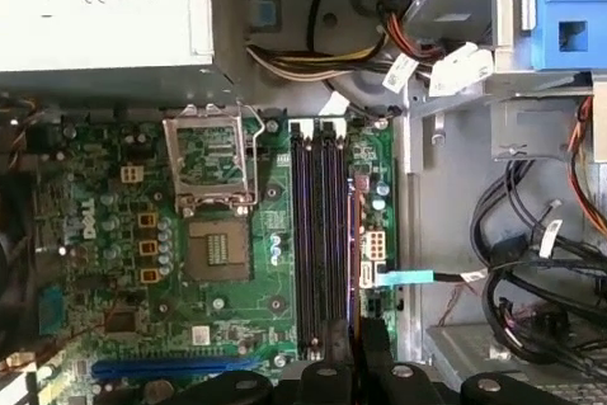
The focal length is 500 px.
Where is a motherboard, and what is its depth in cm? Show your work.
Location: (191, 273)
Edges: (48, 282), (385, 268)
Span in pixels = √((385 - 48)² + (282 - 268)²) = 337 px
True span ≈ 22.3 cm
Distance = focal length × true span / span in pixels = 500 × 22.3 / 337 = 33.1 cm
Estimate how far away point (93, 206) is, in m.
0.331
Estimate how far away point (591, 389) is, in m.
0.253
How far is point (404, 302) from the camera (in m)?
0.352
